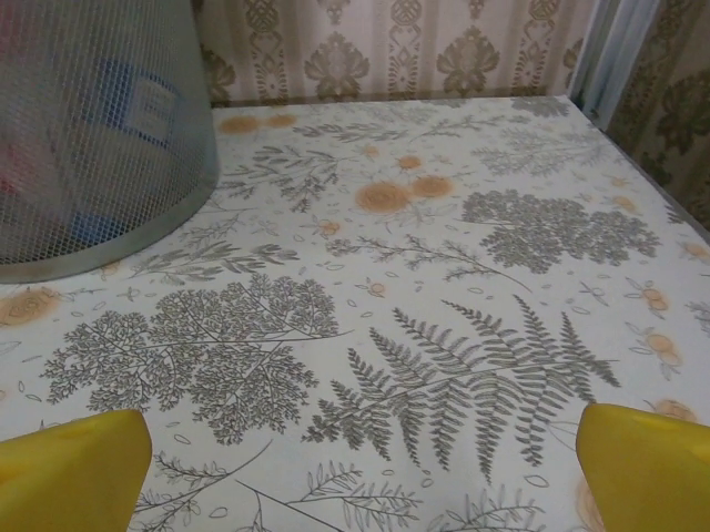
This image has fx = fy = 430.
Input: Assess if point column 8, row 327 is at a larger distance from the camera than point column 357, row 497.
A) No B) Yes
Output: B
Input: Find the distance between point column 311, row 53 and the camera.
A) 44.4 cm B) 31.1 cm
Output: A
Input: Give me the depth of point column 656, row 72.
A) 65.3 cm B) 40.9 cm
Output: B
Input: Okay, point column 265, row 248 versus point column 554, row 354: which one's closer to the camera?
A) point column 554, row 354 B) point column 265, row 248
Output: A
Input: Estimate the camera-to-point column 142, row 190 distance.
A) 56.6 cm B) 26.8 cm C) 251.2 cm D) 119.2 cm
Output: B
